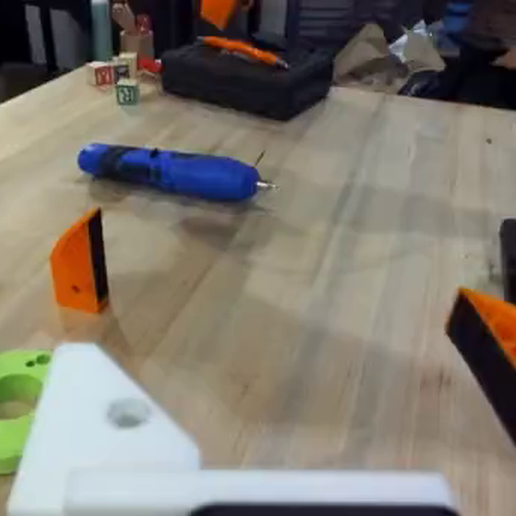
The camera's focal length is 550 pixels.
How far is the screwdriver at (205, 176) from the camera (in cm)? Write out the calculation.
Actual size ≈ 22.1 cm
Edge pixels: (79, 162), (275, 185)
Size in pixels = √((275 - 79)² + (185 - 162)²) = 197 px
Depth = focal length × actual size / size in pixels = 550 × 22.1 / 197 = 61.7 cm
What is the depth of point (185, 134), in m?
0.75
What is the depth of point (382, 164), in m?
0.68
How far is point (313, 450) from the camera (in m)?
0.34
